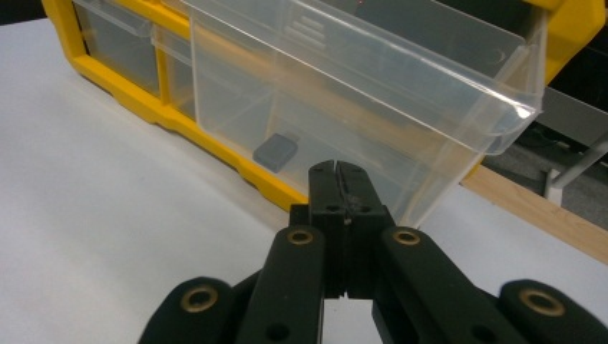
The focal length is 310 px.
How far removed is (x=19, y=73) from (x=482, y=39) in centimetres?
42.7

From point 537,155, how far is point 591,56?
1.952ft

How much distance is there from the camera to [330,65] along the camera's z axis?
0.305 ft

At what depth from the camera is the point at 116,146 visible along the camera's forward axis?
290 millimetres

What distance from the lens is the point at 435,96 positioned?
0.08 m

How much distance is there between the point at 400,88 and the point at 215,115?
92 millimetres

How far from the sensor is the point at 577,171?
147.7cm

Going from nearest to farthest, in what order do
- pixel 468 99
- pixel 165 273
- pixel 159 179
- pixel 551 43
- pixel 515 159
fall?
pixel 468 99
pixel 551 43
pixel 165 273
pixel 159 179
pixel 515 159

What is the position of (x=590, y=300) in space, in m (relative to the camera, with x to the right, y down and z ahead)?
(0.267, 0.120, 0.290)

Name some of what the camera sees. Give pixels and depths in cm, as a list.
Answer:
- wooden strip [529,211]: 39.4 cm
- small dark grey block [276,152]: 13.8 cm

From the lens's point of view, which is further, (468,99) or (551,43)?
(551,43)

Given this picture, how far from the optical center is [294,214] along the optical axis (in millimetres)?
96

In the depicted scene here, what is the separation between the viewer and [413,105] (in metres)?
0.09

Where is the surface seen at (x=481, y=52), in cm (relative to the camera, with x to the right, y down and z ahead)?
(8.3, -5.6, 14.4)

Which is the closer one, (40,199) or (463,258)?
(40,199)

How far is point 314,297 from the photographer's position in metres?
0.06

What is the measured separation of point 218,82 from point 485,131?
103 millimetres

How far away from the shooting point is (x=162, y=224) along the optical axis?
0.25 metres
